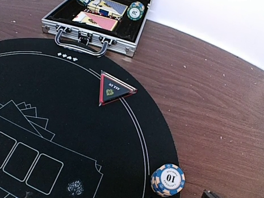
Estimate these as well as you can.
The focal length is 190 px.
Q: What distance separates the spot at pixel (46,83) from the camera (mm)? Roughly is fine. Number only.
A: 287
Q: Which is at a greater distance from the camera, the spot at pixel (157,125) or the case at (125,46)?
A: case at (125,46)
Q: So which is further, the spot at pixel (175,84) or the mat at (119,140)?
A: spot at pixel (175,84)
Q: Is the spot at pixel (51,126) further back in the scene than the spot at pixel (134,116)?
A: No.
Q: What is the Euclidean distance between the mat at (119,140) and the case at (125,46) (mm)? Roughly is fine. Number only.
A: 188
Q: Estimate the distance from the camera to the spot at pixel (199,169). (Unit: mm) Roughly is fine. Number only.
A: 262
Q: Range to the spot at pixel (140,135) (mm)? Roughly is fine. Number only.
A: 271
